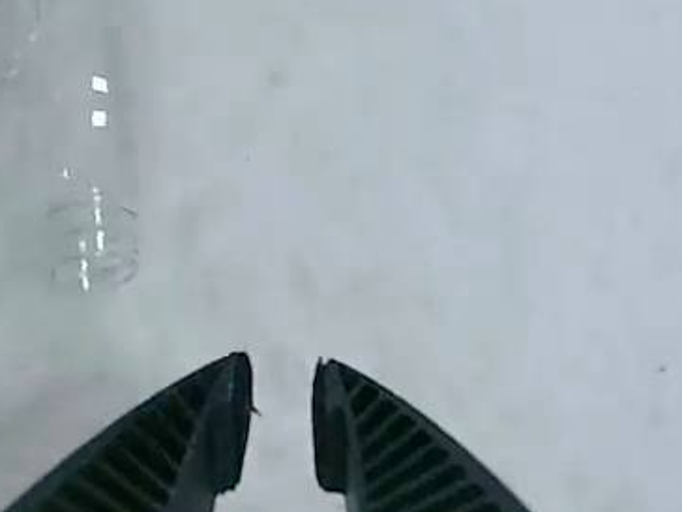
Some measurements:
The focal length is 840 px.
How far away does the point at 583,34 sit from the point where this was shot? 245 millimeters.
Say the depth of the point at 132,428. 114 millimeters.
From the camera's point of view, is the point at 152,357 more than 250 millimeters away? Nope.
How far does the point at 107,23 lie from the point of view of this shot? 224 millimeters.
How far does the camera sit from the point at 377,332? 197 millimeters.
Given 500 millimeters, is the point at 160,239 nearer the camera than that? Yep.
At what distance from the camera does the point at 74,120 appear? 210 millimeters.
